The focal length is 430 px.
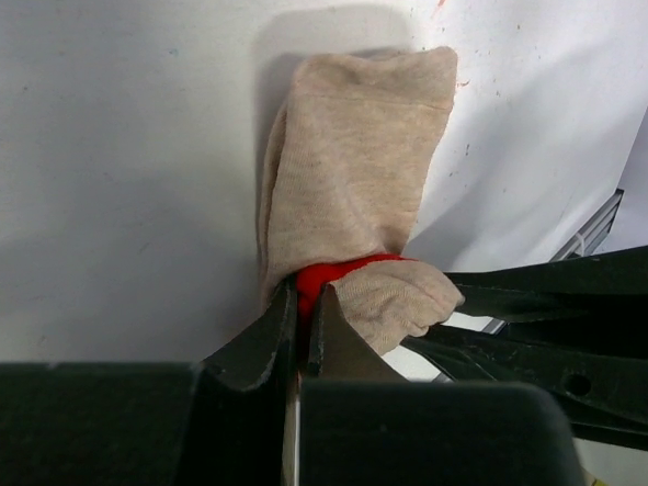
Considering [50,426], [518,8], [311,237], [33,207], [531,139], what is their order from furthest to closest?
[531,139] → [518,8] → [311,237] → [33,207] → [50,426]

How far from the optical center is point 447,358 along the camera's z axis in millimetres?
183

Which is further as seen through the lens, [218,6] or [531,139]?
[531,139]

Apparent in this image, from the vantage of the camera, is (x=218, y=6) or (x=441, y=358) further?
(x=441, y=358)

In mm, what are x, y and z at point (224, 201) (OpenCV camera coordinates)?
(-28, -12, 122)

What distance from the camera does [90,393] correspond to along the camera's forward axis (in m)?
0.033

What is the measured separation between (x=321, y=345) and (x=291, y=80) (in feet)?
0.248

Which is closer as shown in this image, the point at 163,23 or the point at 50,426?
the point at 50,426

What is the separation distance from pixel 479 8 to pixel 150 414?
19.9 centimetres

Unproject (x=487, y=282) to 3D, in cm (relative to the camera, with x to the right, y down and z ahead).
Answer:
(6.7, 1.6, 17.4)

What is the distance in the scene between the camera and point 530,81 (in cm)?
24.0

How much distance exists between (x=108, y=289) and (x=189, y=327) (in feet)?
0.100

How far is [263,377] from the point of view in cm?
6.8

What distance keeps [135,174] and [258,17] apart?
0.164ft

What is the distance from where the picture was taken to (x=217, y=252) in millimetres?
128

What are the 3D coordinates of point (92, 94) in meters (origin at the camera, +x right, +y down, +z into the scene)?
(-0.048, -0.031, 0.088)

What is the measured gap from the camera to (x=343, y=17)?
12.7 cm

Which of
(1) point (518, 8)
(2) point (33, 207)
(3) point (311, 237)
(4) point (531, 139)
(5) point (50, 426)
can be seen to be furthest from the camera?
(4) point (531, 139)

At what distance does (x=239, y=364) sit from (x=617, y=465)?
0.663 metres

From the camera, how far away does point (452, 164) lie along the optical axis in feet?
0.693

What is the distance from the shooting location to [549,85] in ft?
0.866

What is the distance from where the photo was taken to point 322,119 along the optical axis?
13.1 centimetres
